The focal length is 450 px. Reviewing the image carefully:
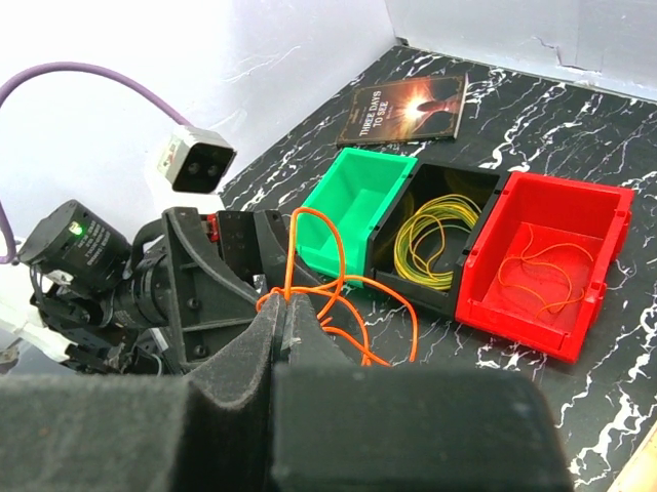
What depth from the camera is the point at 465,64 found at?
0.819 m

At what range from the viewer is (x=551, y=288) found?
499 millimetres

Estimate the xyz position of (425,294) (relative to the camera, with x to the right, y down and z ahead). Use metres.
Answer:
(0.109, 0.055, 0.509)

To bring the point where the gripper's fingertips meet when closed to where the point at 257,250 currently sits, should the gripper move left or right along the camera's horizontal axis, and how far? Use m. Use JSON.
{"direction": "left", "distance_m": 0.040}

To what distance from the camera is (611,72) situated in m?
0.658

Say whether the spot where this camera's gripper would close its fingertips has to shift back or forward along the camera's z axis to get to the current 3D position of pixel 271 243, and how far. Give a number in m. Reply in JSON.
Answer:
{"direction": "forward", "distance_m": 0.184}

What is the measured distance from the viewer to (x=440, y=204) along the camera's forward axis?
59.4 cm

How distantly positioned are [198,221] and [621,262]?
1.498 feet

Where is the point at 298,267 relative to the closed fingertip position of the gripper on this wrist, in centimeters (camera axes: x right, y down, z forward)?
(-0.8, -0.4, 17.5)

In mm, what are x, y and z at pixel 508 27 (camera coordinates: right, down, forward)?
(296, -360, 742)

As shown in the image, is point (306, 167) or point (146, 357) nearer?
point (146, 357)

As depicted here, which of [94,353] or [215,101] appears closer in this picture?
[94,353]

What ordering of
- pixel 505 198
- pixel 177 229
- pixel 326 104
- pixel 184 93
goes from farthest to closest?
1. pixel 326 104
2. pixel 184 93
3. pixel 505 198
4. pixel 177 229

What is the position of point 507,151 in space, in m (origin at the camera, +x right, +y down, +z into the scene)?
(0.258, -0.137, 0.653)

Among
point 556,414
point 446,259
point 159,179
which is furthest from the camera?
point 446,259

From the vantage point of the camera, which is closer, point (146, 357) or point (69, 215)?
point (69, 215)

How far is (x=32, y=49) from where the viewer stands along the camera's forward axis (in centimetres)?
61.7

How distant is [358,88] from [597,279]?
2.053 ft

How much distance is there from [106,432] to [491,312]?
0.472 metres

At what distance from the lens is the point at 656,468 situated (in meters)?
0.366

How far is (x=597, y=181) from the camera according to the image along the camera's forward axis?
568 millimetres

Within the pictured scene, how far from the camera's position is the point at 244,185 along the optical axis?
2.737 feet

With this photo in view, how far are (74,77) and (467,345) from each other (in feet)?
2.228

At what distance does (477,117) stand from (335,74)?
13.43 inches

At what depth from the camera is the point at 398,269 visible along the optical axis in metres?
0.556

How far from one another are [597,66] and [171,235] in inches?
26.99

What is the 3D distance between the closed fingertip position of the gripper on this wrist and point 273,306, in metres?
0.024
